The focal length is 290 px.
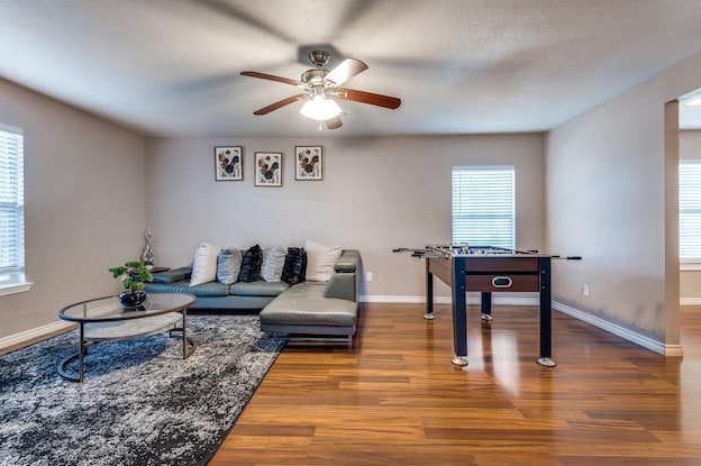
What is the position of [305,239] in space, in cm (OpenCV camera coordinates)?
(-68, 10, 439)

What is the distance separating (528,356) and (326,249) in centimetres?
254

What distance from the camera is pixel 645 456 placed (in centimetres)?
142

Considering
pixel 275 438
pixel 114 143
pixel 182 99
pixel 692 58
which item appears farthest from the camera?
pixel 114 143

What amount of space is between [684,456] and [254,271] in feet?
12.8

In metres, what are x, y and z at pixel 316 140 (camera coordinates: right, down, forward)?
(-0.51, -1.37, 4.36)

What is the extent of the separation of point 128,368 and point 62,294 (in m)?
1.77

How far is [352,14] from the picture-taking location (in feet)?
6.01

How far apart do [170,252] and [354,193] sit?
296 centimetres

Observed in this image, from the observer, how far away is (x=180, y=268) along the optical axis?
13.7 feet

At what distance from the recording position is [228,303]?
12.0 ft

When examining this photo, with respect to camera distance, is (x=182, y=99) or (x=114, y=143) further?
(x=114, y=143)

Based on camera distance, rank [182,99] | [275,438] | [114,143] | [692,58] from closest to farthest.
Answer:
[275,438]
[692,58]
[182,99]
[114,143]

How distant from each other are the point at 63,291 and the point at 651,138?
6156 millimetres

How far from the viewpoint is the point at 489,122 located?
376 centimetres

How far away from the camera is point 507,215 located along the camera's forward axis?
4.23 metres

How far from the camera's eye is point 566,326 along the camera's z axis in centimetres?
326

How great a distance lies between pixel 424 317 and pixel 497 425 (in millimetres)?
1954

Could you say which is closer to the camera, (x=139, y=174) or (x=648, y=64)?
(x=648, y=64)

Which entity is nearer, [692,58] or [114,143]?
[692,58]

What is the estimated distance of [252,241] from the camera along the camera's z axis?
4.44 m

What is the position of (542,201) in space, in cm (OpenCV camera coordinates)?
(275, -45, 418)

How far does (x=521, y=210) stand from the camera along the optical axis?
13.8 ft
